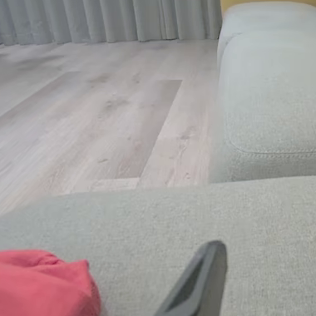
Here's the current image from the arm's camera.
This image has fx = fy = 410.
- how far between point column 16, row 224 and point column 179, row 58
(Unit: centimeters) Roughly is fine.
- roughly 275cm
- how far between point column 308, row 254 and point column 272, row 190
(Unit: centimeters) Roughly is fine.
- roughly 13cm
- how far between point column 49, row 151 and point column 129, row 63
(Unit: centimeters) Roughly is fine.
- roughly 148cm
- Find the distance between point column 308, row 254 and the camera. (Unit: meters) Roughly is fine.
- roughly 0.29m
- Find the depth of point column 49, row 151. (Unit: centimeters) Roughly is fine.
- roughly 167cm
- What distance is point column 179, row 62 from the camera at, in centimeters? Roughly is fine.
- roughly 293cm
